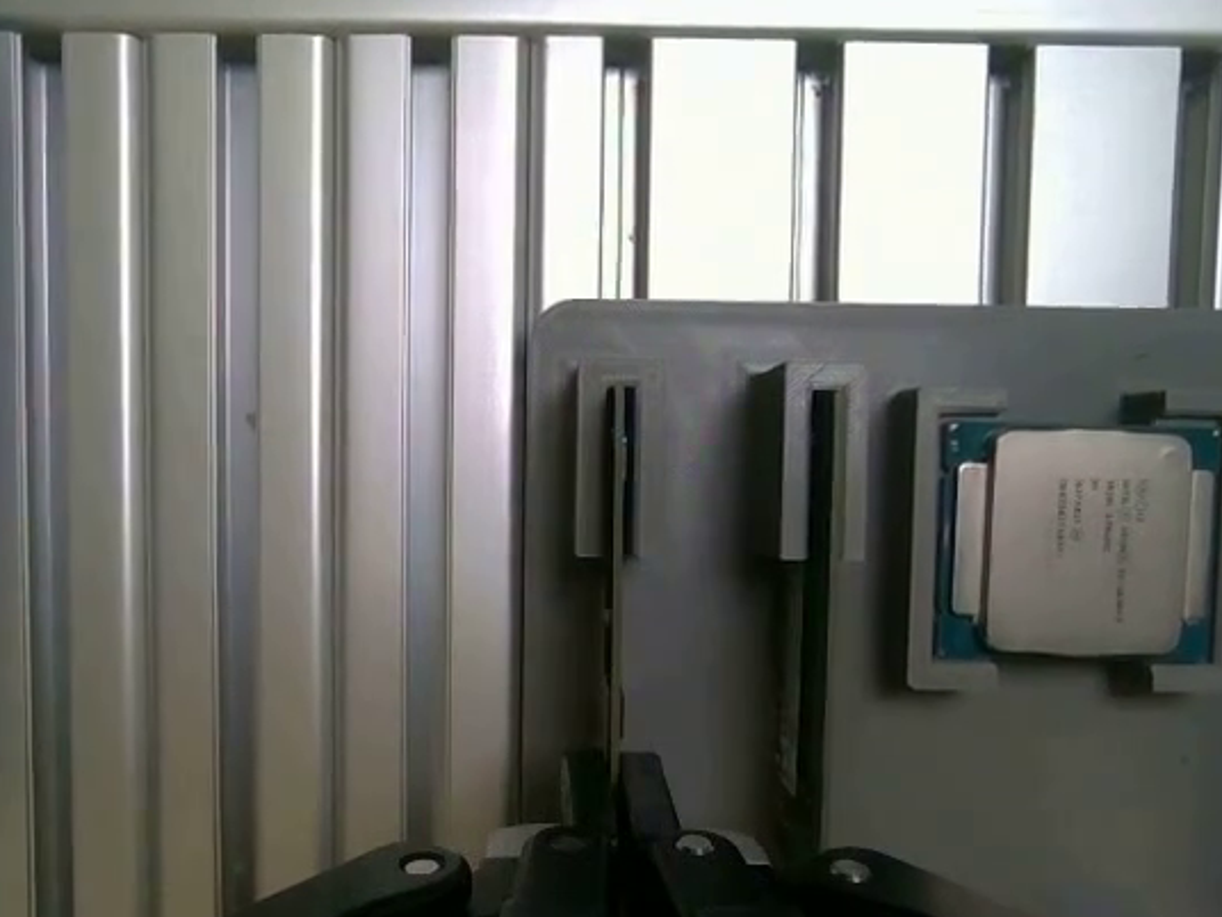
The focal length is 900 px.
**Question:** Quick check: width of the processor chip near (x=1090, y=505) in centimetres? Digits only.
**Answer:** 3.8

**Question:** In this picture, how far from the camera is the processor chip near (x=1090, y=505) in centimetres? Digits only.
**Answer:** 16.6

